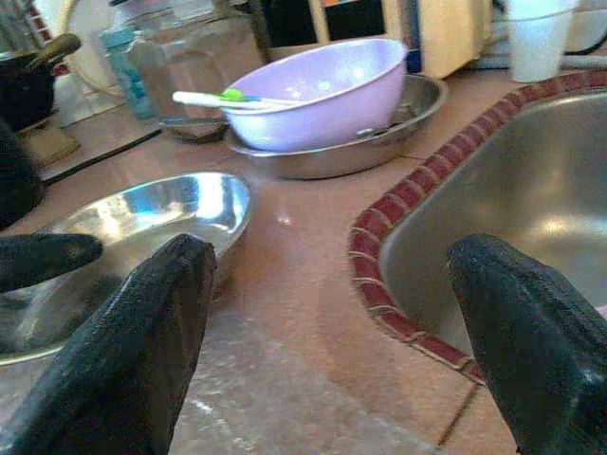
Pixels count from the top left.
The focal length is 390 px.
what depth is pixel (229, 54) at 0.390 m
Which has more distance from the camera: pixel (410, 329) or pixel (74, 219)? pixel (74, 219)
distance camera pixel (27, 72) 0.470 m
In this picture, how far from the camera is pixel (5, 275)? 0.193 m
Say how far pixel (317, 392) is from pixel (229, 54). 0.353 m
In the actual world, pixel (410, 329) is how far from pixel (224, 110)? 0.196 m
